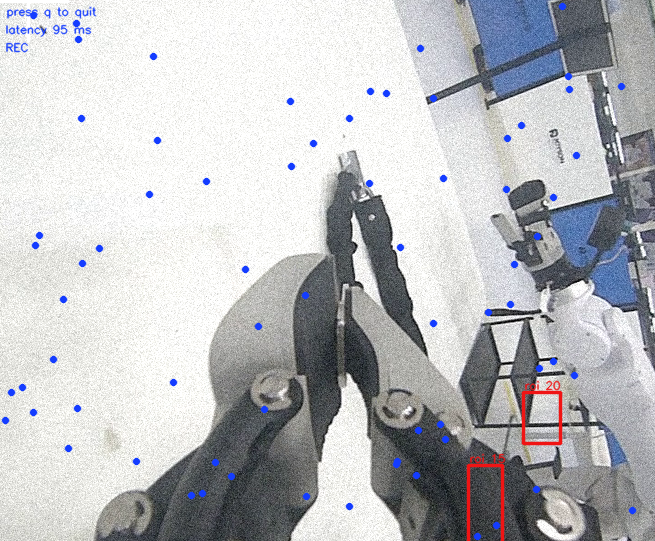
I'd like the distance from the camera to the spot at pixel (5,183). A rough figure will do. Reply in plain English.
The depth is 0.20 m.
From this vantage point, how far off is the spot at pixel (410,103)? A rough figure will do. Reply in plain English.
0.70 m or so.
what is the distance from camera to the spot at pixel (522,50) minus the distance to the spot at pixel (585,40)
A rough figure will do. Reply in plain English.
Roughly 1.79 m farther from the camera.
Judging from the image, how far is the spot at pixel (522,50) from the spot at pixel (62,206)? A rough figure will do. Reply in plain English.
~4.65 m
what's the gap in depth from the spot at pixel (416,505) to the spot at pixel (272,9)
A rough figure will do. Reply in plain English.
0.35 m more distance.
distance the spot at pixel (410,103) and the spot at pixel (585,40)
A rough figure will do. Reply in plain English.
roughly 2.11 m
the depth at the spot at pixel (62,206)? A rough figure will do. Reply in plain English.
The spot at pixel (62,206) sits about 0.22 m away.
